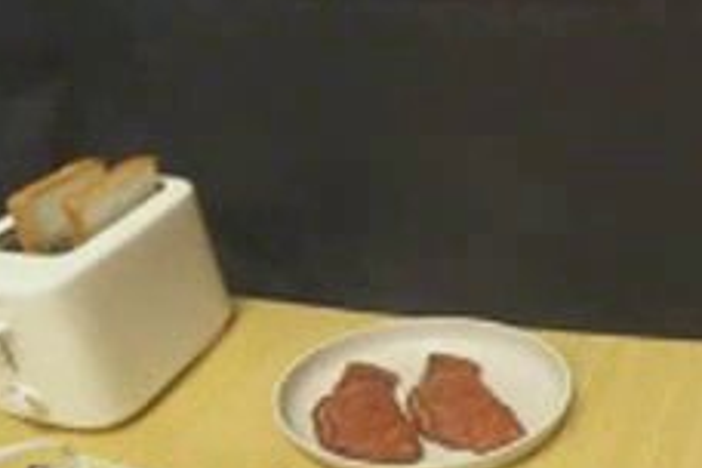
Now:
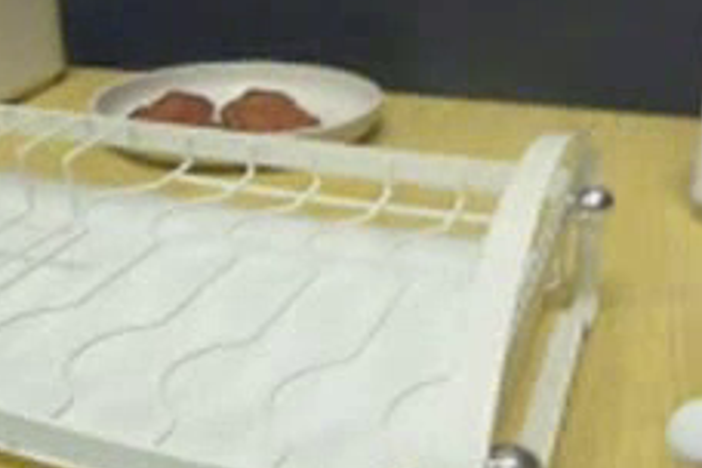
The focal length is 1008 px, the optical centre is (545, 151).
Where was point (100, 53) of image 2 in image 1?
[262, 284]
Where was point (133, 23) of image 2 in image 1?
[289, 228]
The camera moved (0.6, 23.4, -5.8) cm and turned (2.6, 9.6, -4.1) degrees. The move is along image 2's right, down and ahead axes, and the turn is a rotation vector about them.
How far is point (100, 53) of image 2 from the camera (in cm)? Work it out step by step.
In image 1: (262, 284)
Lens distortion: too large to triangulate
Depth ≈ 90.0 cm
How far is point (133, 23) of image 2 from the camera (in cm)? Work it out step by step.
In image 1: (289, 228)
Lens distortion: too large to triangulate
Depth ≈ 88.5 cm
